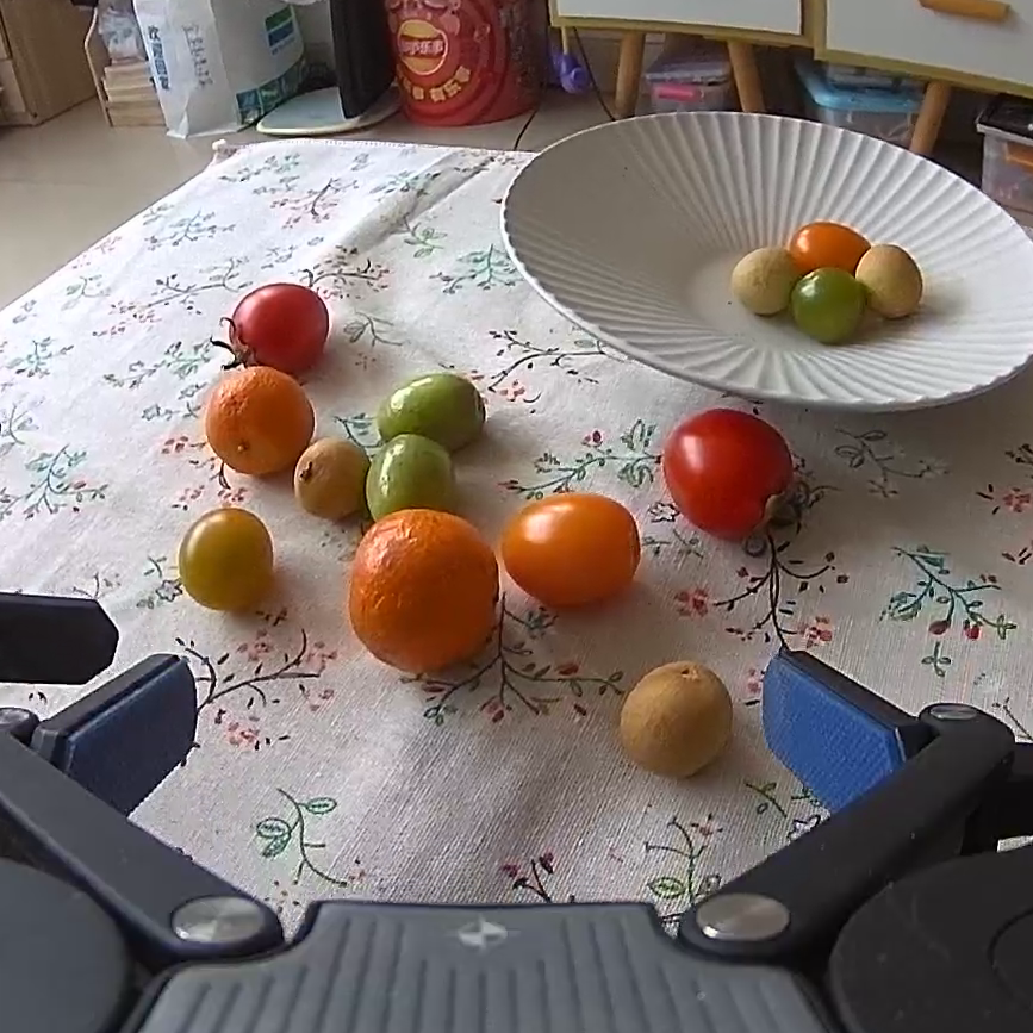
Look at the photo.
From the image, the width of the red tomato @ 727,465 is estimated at 3.6 centimetres.
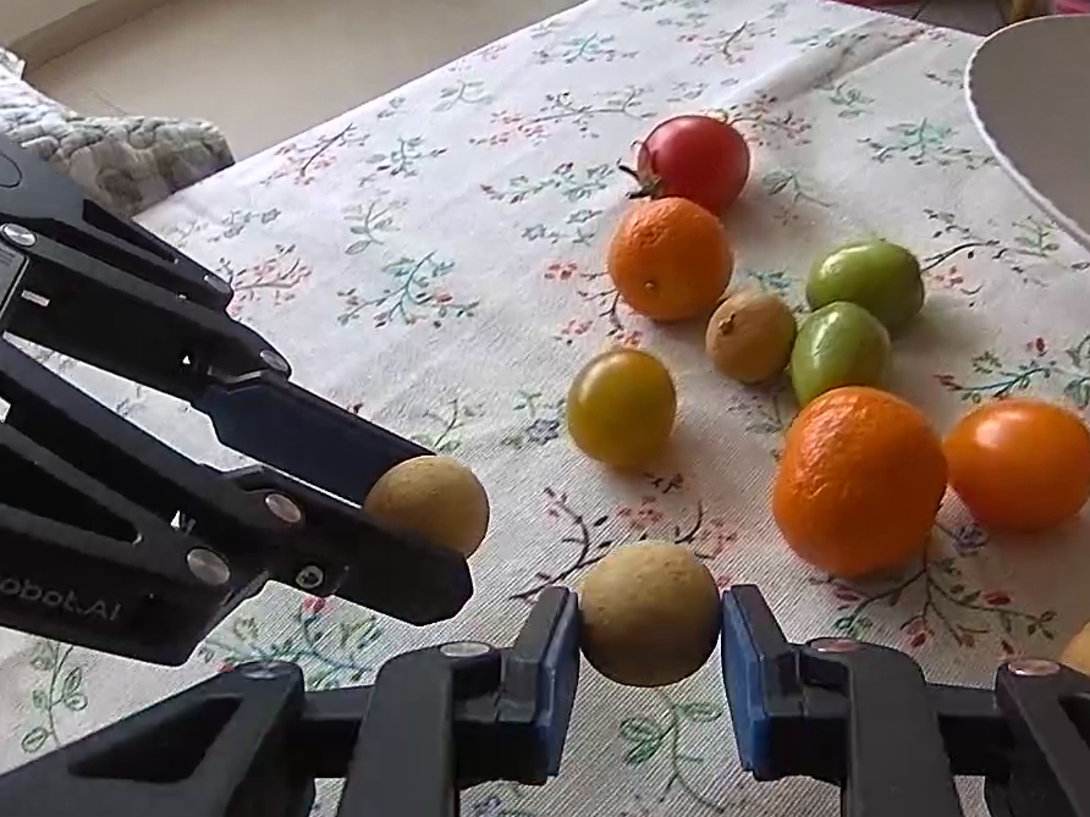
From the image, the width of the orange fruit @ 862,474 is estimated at 3.5 centimetres.
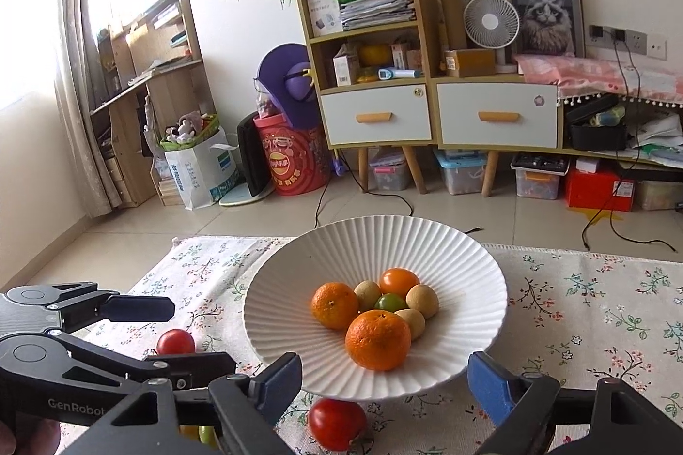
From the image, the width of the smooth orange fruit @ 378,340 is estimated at 4.1 centimetres.
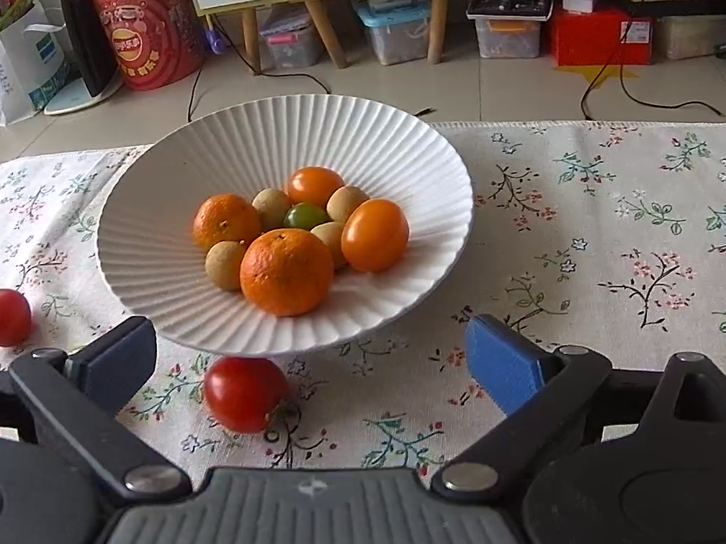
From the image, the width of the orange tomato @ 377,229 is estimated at 3.2 centimetres.
